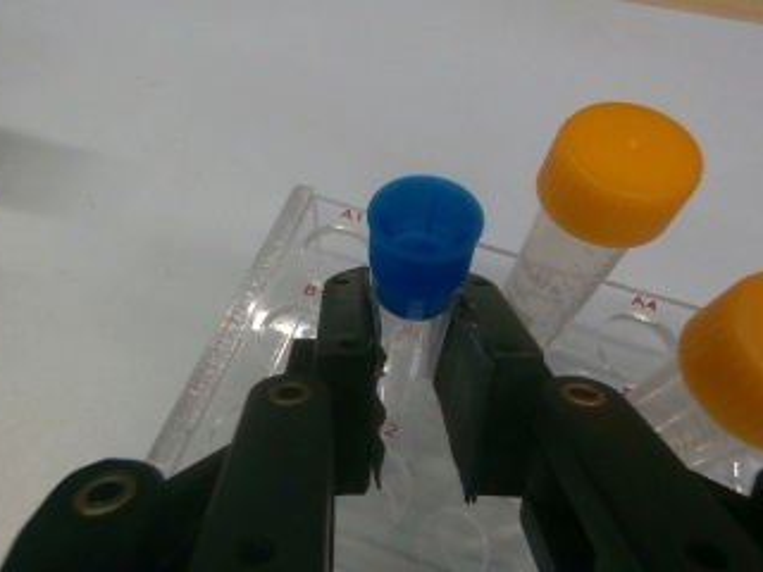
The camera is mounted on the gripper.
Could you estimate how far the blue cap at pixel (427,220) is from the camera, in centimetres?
About 6.5 cm.

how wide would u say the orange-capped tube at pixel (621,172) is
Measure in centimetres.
About 1.8 cm.

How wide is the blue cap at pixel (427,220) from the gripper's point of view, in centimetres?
About 1.3 cm.

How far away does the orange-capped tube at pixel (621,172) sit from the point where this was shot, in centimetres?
About 7.3 cm.

